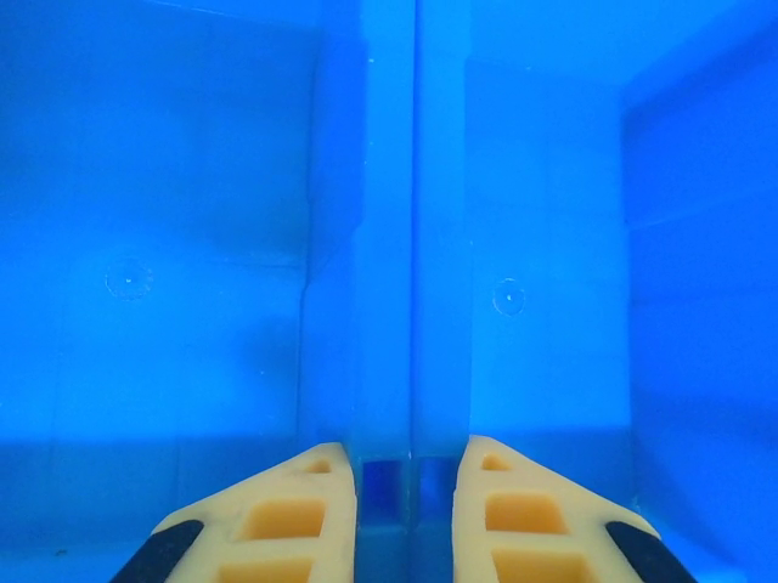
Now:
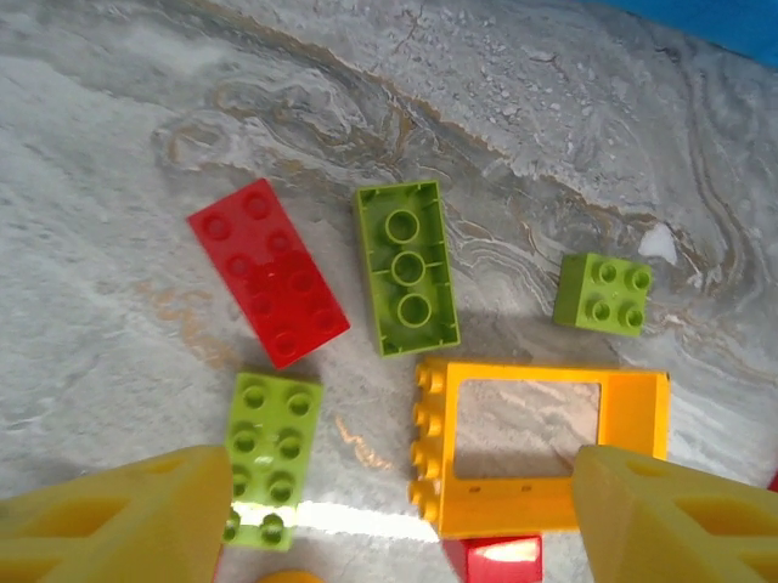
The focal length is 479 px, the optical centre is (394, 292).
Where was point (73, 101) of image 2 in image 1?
out of view
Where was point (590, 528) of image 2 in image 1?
on the gripper
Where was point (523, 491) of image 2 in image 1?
out of view
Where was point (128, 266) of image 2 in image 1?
out of view
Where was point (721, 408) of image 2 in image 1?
out of view
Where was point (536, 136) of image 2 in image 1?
out of view
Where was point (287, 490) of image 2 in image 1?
out of view
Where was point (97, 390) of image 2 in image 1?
out of view
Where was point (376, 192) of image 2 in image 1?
out of view
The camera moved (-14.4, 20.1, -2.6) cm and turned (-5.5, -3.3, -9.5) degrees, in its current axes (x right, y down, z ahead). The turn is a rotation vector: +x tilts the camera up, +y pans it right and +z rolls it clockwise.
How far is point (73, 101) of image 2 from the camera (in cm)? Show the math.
In image 1: out of view, so can't triangulate
Depth by eye ≈ 17.5 cm
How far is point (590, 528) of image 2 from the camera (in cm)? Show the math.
In image 1: it moves with the camera, so can't triangulate
Depth by eye ≈ 8.5 cm
